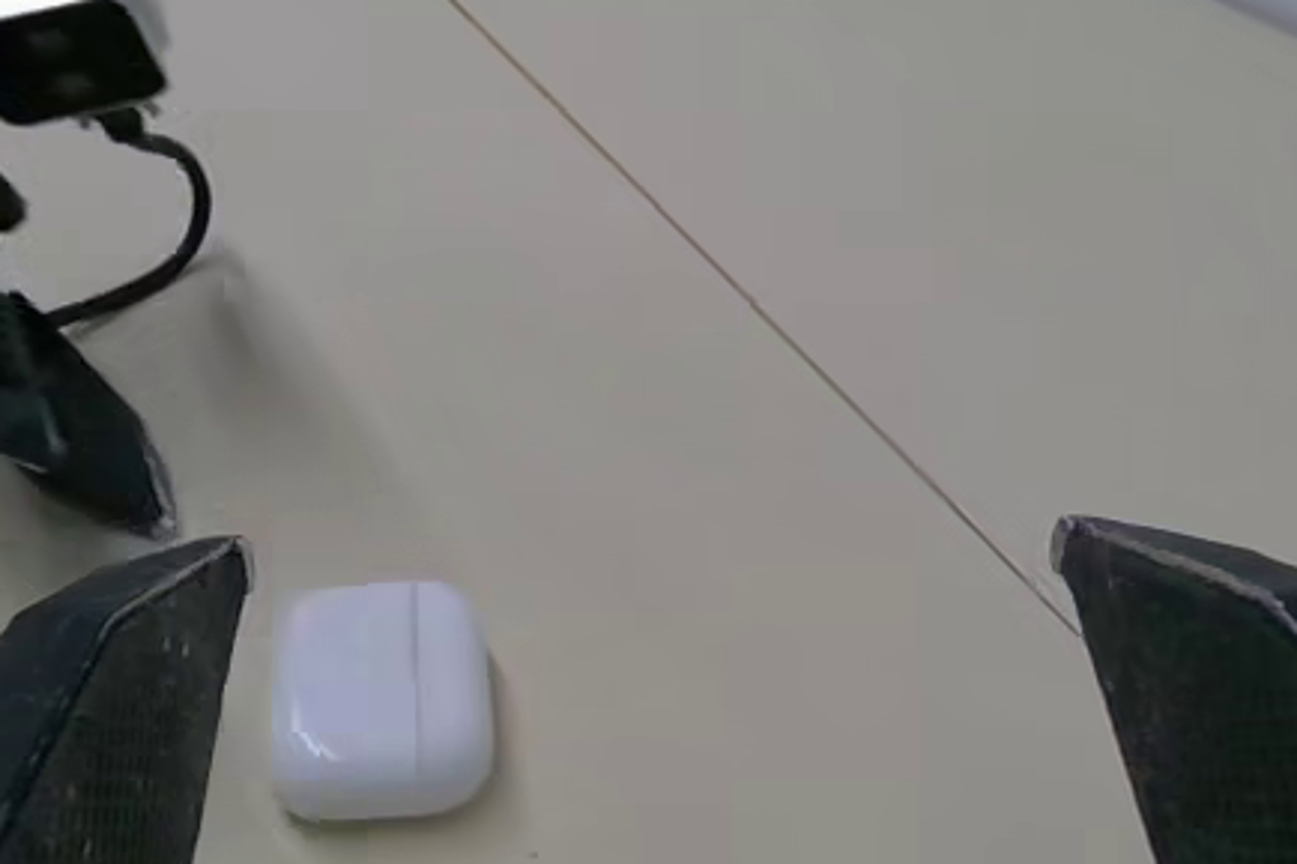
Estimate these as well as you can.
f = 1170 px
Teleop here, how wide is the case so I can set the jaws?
0.041 m
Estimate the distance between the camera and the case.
0.219 m
